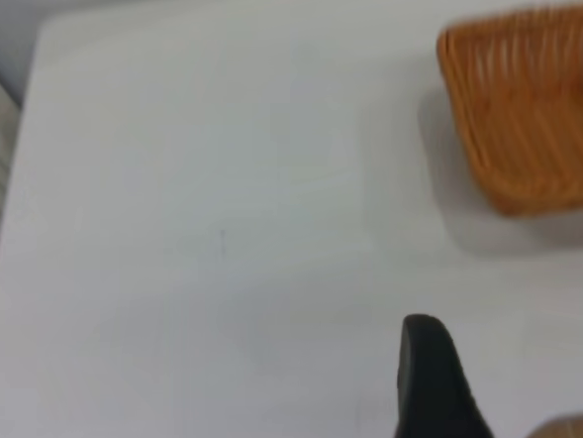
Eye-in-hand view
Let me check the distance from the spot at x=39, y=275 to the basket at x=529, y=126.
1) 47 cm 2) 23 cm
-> 1)
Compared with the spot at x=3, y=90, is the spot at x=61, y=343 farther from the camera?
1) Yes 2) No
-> 2)
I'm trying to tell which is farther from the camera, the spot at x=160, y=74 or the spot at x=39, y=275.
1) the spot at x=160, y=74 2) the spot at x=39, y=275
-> 1)
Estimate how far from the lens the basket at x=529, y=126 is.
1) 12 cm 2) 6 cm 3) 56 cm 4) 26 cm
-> 3)
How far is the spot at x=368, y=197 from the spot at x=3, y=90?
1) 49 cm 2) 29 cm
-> 1)
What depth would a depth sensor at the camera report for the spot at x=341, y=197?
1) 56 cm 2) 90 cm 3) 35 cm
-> 1)
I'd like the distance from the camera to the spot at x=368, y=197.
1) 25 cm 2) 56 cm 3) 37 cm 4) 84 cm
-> 2)
